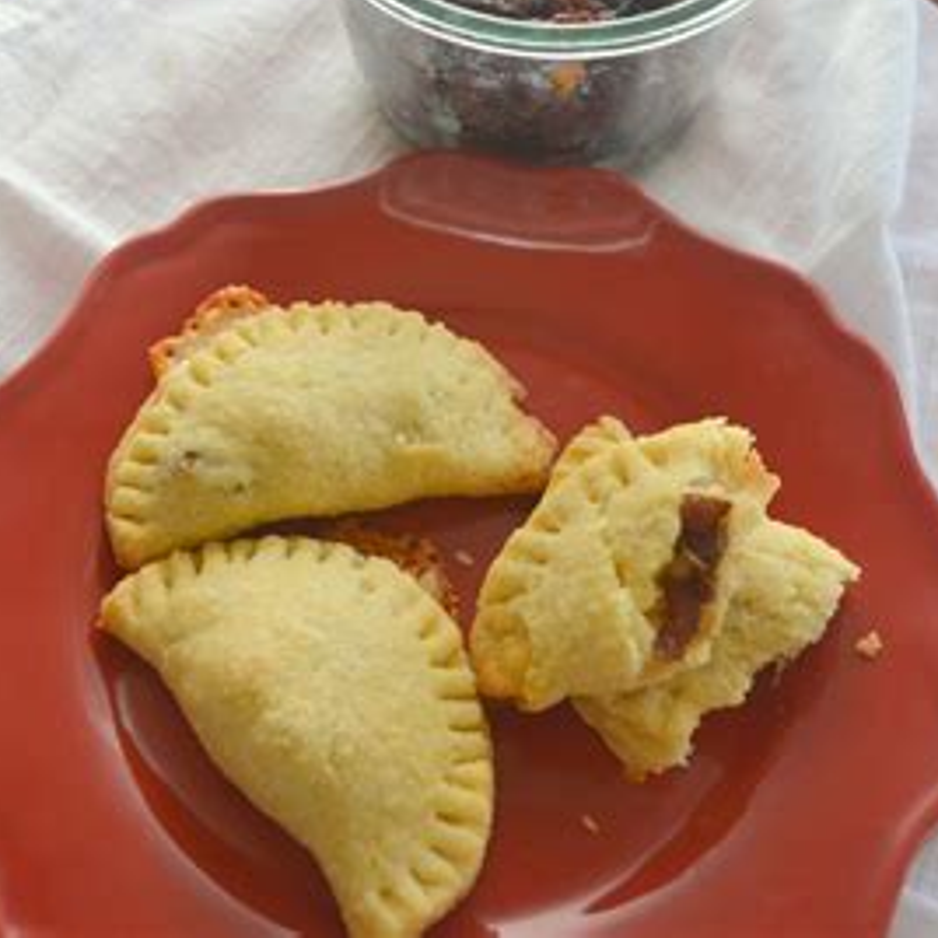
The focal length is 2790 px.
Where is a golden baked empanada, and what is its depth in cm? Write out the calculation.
Pixel: (313, 425)
Endpoints: (110, 460), (519, 393)
Apparent size = √((519 − 110)² + (460 − 393)²) = 414 px
Actual size ≈ 9.4 cm
Distance from the camera = focal length × actual size / apparent size = 2790 × 9.4 / 414 = 63.3 cm
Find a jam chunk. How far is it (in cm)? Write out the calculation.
Pixel: (691, 572)
Endpoints: (670, 656), (712, 498)
Apparent size = √((712 − 670)² + (656 − 498)²) = 163 px
Actual size ≈ 3.5 cm
Distance from the camera = focal length × actual size / apparent size = 2790 × 3.5 / 163 = 59.9 cm
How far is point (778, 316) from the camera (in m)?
0.663
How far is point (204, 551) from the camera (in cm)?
62.1
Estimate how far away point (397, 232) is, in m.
0.674
